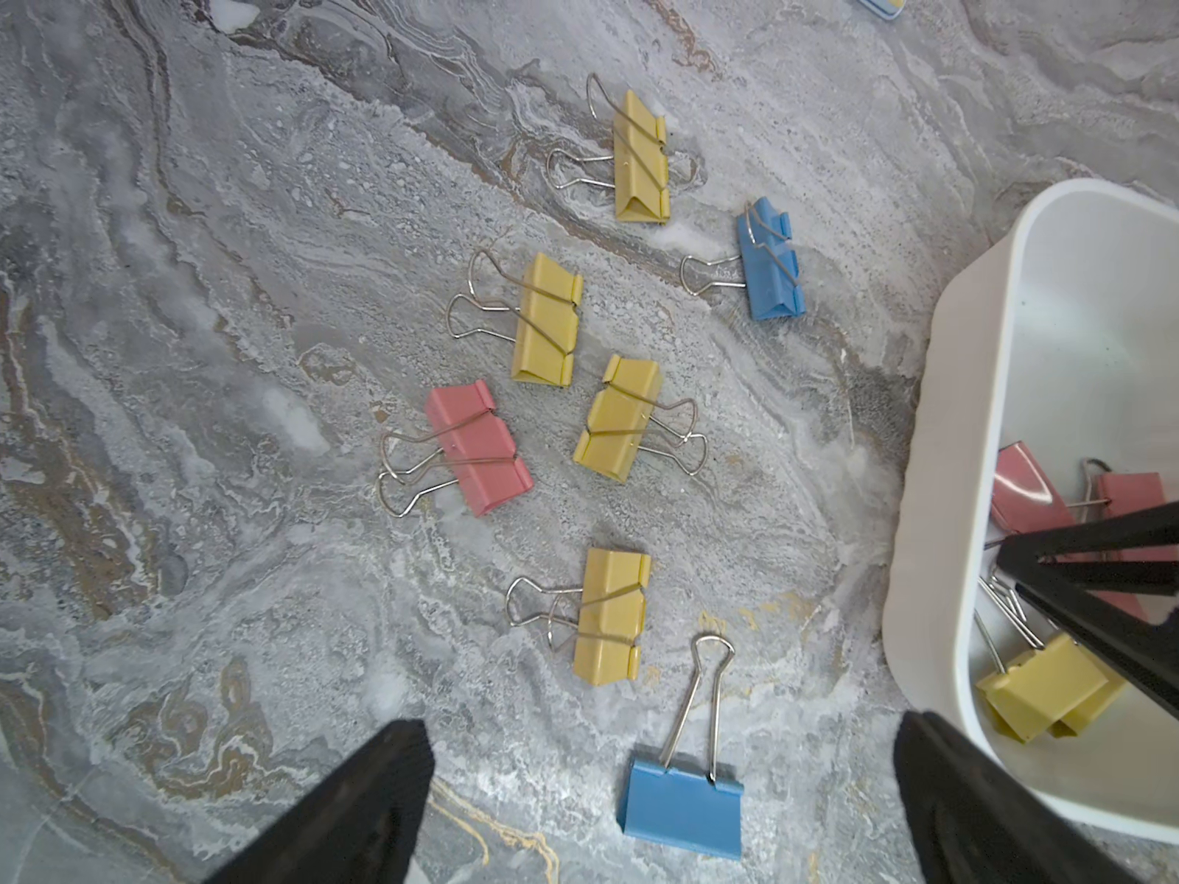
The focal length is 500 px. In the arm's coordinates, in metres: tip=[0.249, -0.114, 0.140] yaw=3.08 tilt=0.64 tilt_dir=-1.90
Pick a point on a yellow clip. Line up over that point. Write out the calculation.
Yellow clip: at (618, 572)
Going straight down, the gripper lands at: (611, 625)
Offset right in the picture ≈ 0.003 m
Offset up in the picture ≈ 0.019 m
Picture right, in the arm's axes = (cos(yaw), sin(yaw)) = (cos(3.08), sin(3.08)) = (-0.998, 0.062)
Picture up, in the arm's axes = (-sin(yaw), cos(yaw)) = (-0.062, -0.998)
Move = offset right · picture right + offset up · picture up = 0.003 · (-0.998, 0.062) + 0.019 · (-0.062, -0.998) = (-0.004, -0.019) m
Goal = tip + move = (0.249, -0.114) + (-0.004, -0.019) = (0.245, -0.133) m
Length of the move = √((-0.004)² + (-0.019)²) = 0.019 m
Already lined up (within 0.02 m)? 0.019 < 0.02, so yes
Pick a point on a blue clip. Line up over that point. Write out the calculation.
Blue clip: at (677, 808)
Going straight down, the gripper lands at: (611, 625)
Offset right in the picture ≈ 0.029 m
Offset up in the picture ≈ -0.071 m
Picture right, in the arm's axes = (cos(yaw), sin(yaw)) = (cos(3.08), sin(3.08)) = (-0.998, 0.062)
Picture up, in the arm's axes = (-sin(yaw), cos(yaw)) = (-0.062, -0.998)
Move = offset right · picture right + offset up · picture up = 0.029 · (-0.998, 0.062) + (-0.071) · (-0.062, -0.998) = (-0.025, 0.073) m
Goal = tip + move = (0.249, -0.114) + (-0.025, 0.073) = (0.224, -0.041) m
Length of the move = √((-0.025)² + 0.073²) = 0.077 m
Already lined up (within 0.02 m)? 0.077 ≥ 0.02, so no
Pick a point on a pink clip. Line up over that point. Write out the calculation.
Pink clip: at (476, 437)
Going straight down, the gripper lands at: (611, 625)
Offset right in the picture ≈ -0.057 m
Offset up in the picture ≈ 0.072 m
Picture right, in the arm's axes = (cos(yaw), sin(yaw)) = (cos(3.08), sin(3.08)) = (-0.998, 0.062)
Picture up, in the arm's axes = (-sin(yaw), cos(yaw)) = (-0.062, -0.998)
Move = offset right · picture right + offset up · picture up = -0.057 · (-0.998, 0.062) + 0.072 · (-0.062, -0.998) = (0.052, -0.075) m
Goal = tip + move = (0.249, -0.114) + (0.052, -0.075) = (0.301, -0.189) m
Length of the move = √(0.052² + (-0.075)²) = 0.091 m
Already lined up (within 0.02 m)? 0.091 ≥ 0.02, so no
